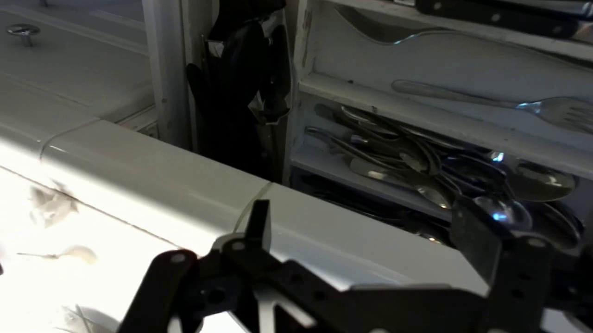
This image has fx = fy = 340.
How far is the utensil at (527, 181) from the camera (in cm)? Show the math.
Actual size ~ 3.2 cm
Opposite edges: (522, 199), (534, 163)
Apparent size = sqrt((534 - 522)**2 + (199 - 163)**2) = 38 px
Depth = focal length * actual size / apparent size = 340 * 3.2 / 38 = 28.6 cm
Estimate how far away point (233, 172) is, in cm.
25.1
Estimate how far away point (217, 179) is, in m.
0.242
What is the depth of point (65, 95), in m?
0.319
